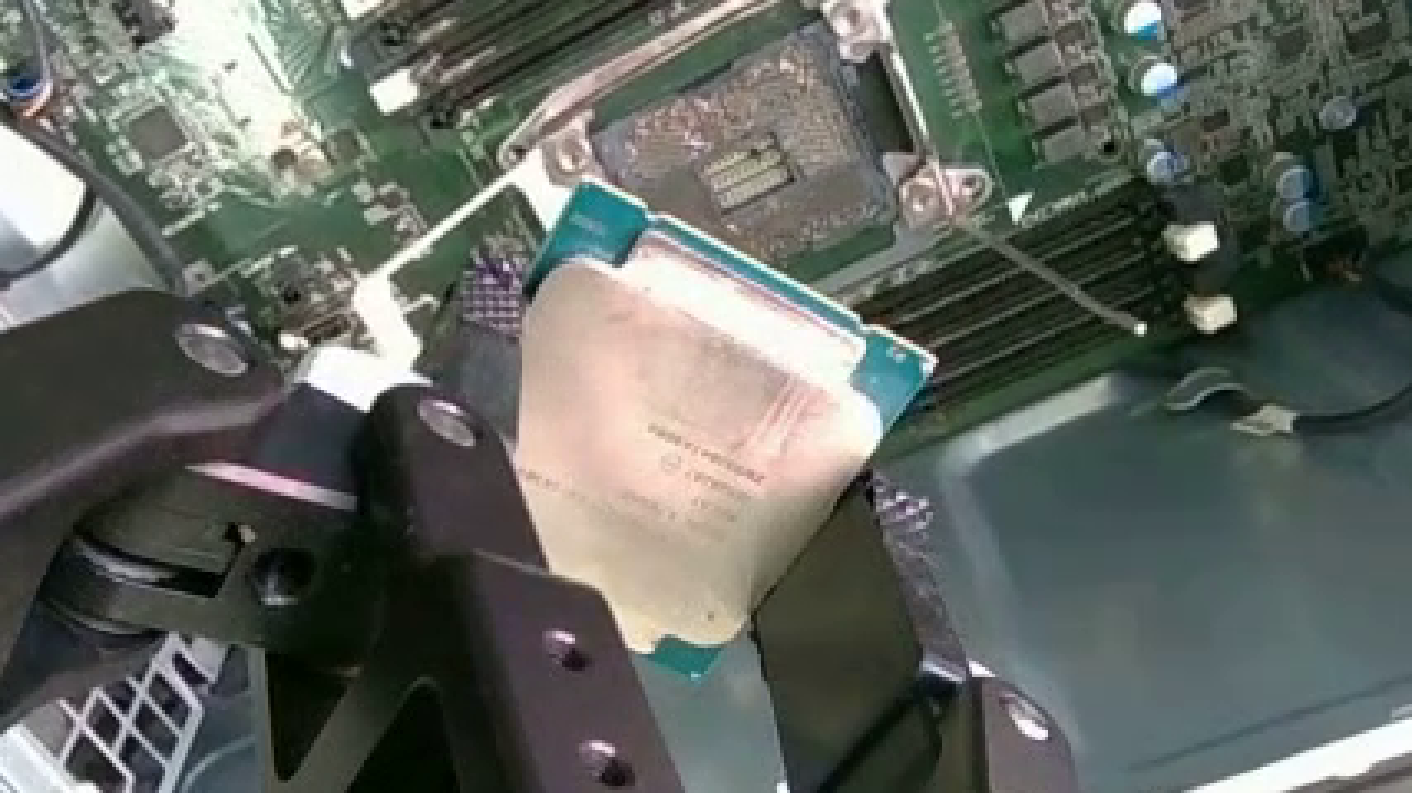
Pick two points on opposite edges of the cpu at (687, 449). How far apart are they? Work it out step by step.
Physical size: about 3.7 cm
Edge pixels: (524, 361), (821, 521)
Size in the image = sqrt((821 - 524)^2 + (521 - 361)^2) = 337 px
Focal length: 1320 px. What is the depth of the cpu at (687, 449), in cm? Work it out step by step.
Distance = focal length * physical size / size in the image = 1320 * 3.7 / 337 = 14.5 cm
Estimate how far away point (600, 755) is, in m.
0.081
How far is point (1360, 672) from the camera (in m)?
0.226
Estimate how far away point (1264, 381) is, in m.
0.312
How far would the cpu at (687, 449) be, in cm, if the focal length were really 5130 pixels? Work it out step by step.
Distance = focal length * physical size / size in the image = 5130 * 3.7 / 337 = 56.3 cm
